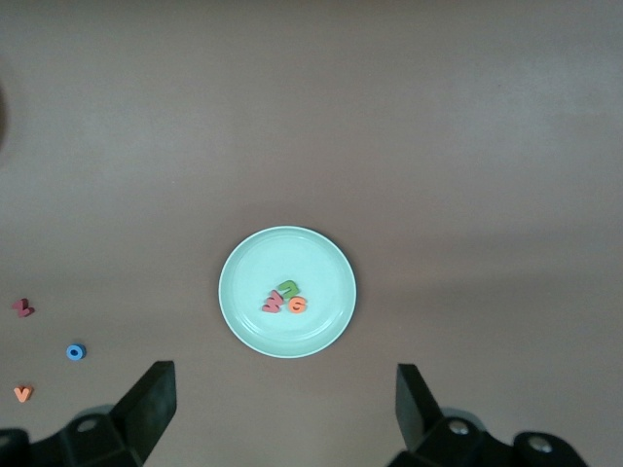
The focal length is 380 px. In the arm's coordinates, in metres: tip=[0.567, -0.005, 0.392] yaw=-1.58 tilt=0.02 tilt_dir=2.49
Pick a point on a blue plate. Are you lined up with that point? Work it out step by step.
Blue plate: pixel (277, 255)
Spot straight below the gripper: (307, 240)
Gap right in the picture ≈ -0.044 m
Gap up in the picture ≈ -0.021 m
Picture right, in the arm's axes = (cos(yaw), sin(yaw)) = (cos(-1.58), sin(-1.58)) = (-0.009, -1.000)
Picture up, in the arm's axes = (-sin(yaw), cos(yaw)) = (1.000, -0.009)
Move = gap right × picture right + gap up × picture up = -0.044 × (-0.009, -1.000) + (-0.021) × (1.000, -0.009) = (-0.021, 0.044) m
Target = tip + move = (0.567, -0.005) + (-0.021, 0.044) = (0.546, 0.039) m
Distance to move = √((-0.021)² + 0.044²) = 0.049 m
Lined up (within 0.02 m)? 0.049 ≥ 0.02, so no
